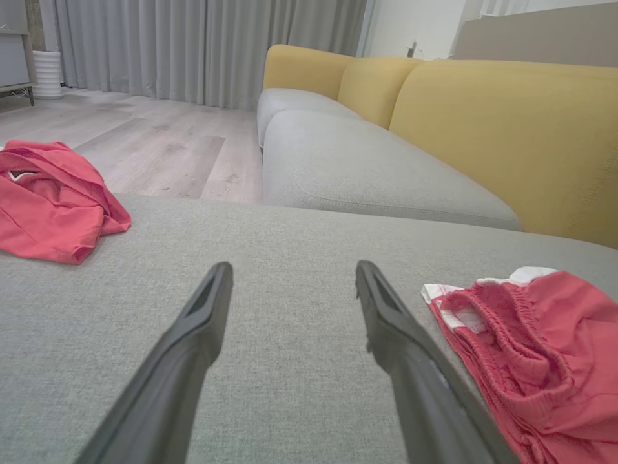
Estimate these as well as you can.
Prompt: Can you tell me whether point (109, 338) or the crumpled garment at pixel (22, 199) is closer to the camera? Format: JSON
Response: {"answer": "point (109, 338)"}

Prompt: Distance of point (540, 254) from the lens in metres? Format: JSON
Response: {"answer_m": 0.44}

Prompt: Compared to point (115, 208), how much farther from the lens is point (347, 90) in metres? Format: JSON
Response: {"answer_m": 2.10}

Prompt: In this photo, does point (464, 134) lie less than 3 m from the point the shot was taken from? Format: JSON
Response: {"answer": true}

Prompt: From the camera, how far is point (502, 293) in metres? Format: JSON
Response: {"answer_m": 0.25}

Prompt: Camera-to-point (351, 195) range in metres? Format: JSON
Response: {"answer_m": 0.64}

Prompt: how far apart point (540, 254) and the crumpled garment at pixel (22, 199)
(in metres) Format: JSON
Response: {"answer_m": 0.61}

